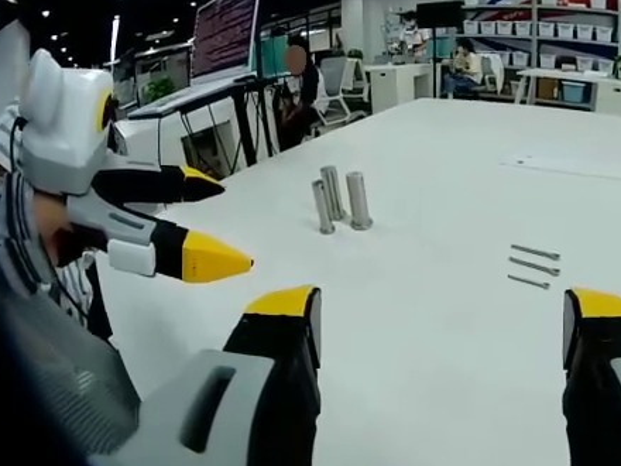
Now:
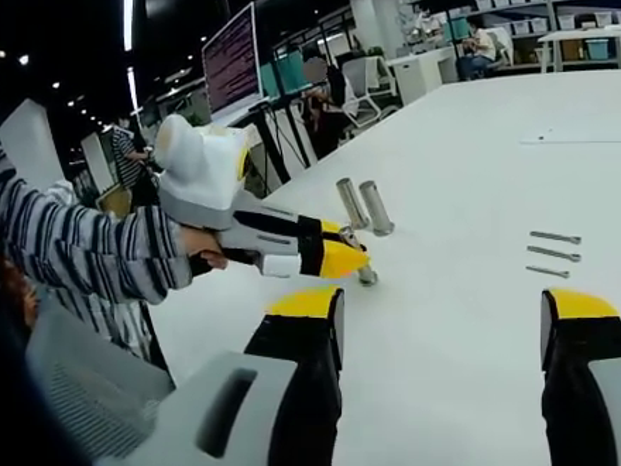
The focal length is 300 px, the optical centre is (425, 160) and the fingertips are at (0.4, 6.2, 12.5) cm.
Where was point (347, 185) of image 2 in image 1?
[332, 173]
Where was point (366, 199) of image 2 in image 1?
[349, 191]
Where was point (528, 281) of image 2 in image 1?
[508, 289]
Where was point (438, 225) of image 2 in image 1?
[418, 227]
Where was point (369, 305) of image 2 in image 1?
[345, 299]
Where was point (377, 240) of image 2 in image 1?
[354, 234]
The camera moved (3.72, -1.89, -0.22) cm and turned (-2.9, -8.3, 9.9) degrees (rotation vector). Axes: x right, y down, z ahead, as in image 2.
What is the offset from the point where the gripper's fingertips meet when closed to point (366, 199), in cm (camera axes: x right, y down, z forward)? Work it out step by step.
Same point in image 1: (349, 191)
Lens distortion: small
Corrected for the turn = (349, 191) rotated by (2.9, 8.3, -9.9) degrees = (399, 184)
Disparity in x = 399 - 366 = 33 px
Pixels from centre = 399 - 425 = -26 px
Depth = (focal length × move right - pixels from centre × move ahead) / disparity = (300 × 3.72 - (-26) × (-0.22)) / 33 = (1116 - 5.72) / 33 = 1110.28 / 33 = 33.6 cm
Right of the camera ≈ -6.8 cm
Down from the camera ≈ 4.5 cm
Offset = (right, down, depth) - fingertips = (-6.8, 4.5, 33.6) - (0.4, 6.2, 12.5) = (-7.2, -1.7, 21.1) cm
Between the fingers? no
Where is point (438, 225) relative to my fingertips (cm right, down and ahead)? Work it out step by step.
Same point in image 1: (418, 227)
Lens distortion: small
Corrected for the turn = (418, 227) rotated by (2.9, 8.3, -9.9) degrees = (472, 208)
Disparity in x = 472 - 438 = 34 px
Pixels from centre = 472 - 425 = 47 px
Depth = (focal length × move right - pixels from centre × move ahead) / disparity = (300 × 3.72 - 47 × (-0.22)) / 34 = (1116 - (-10.34)) / 34 = 1126.34 / 34 = 33.1 cm
Right of the camera = (x - centre x) × depth / focal length = (438 - 425) × 33.1 / 300 = 1.4 cm
Down from the camera = (y - centre y) × depth / focal length = (225 - 160) × 33.1 / 300 = 7.2 cm
Offset = (right, down, depth) - fingertips = (1.4, 7.2, 33.1) - (0.4, 6.2, 12.5) = (1.0, 1.0, 20.6) cm
Between the fingers? no
